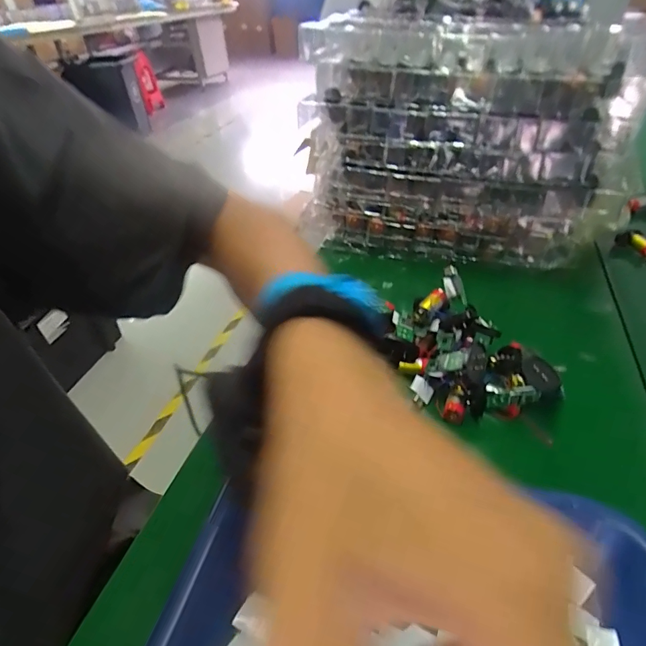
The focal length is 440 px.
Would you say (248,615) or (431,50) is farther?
(431,50)

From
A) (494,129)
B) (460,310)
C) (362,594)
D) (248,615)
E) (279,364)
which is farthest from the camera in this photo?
(494,129)

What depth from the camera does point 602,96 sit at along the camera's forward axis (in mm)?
431

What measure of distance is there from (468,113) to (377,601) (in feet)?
1.418

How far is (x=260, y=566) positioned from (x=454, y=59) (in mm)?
519

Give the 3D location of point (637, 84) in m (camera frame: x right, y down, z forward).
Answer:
(0.307, -0.232, 0.413)

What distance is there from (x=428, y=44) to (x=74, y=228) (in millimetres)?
391

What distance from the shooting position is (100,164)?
0.246 meters

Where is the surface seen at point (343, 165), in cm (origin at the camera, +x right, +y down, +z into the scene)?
(2.3, -16.7, 46.9)

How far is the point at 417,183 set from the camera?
0.449 meters

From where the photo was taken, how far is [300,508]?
115 millimetres

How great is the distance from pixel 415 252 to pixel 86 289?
359 mm

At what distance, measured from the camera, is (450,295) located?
0.366 metres

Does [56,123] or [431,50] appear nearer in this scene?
[56,123]

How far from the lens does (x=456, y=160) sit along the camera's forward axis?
46.7 centimetres

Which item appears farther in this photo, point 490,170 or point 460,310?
point 490,170

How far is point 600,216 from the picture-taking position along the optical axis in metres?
0.447

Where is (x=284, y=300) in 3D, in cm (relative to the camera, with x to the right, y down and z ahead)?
(-1.8, -1.1, 20.9)

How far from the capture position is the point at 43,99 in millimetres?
229

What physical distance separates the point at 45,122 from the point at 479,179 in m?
0.367

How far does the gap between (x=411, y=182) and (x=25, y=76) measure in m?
0.328

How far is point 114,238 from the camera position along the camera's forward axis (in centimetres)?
26.0

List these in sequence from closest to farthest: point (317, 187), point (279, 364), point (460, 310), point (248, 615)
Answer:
point (279, 364) → point (248, 615) → point (460, 310) → point (317, 187)
